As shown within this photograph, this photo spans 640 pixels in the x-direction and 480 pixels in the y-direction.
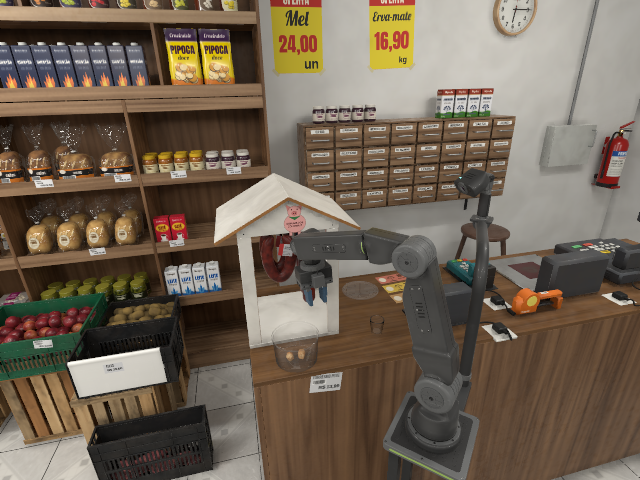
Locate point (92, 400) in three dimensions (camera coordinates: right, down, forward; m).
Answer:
(-1.006, 0.710, 1.601)

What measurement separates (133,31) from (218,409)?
2.14 meters

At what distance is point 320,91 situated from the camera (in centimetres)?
229.2

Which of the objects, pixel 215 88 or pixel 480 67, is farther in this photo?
pixel 480 67

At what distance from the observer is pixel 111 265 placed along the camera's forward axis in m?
2.37

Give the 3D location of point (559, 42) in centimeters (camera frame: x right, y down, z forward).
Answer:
(168.8, -139.2, 255.0)

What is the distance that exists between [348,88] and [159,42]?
111.5 centimetres

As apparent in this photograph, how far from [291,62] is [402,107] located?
798 mm

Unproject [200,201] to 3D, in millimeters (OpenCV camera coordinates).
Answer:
(-778, -251, 2356)

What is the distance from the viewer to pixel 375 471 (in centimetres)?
134.7

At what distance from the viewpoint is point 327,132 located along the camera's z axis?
2.16 meters

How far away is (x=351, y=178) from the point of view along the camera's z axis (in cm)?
230.3

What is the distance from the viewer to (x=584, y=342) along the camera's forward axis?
1.36 metres

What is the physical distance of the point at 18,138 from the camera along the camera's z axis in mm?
1998

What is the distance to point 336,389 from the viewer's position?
3.766 feet

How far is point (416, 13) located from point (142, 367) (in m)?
2.50

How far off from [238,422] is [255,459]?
0.26m

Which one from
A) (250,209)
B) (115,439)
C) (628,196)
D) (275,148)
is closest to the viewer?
(250,209)

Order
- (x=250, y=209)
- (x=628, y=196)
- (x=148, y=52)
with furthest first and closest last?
1. (x=628, y=196)
2. (x=148, y=52)
3. (x=250, y=209)

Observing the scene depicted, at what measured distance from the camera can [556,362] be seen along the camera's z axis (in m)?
1.36

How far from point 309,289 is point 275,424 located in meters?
0.47

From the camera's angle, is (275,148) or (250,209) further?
(275,148)
